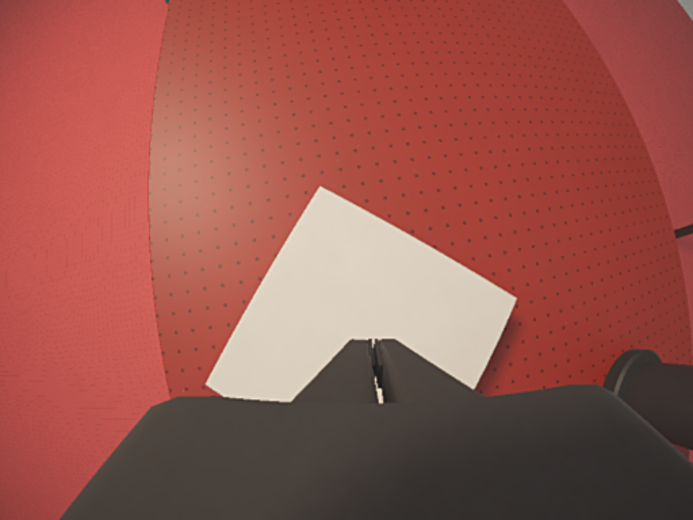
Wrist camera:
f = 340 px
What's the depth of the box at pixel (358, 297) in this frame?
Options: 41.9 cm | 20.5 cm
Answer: 20.5 cm
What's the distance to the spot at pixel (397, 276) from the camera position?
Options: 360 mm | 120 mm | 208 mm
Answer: 208 mm
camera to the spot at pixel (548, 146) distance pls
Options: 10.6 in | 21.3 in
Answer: 10.6 in
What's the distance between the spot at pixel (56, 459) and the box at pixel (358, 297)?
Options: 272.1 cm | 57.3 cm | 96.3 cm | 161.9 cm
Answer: 161.9 cm
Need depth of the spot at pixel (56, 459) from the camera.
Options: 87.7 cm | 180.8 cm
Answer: 87.7 cm
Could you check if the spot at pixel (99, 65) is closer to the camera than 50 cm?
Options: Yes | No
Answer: No
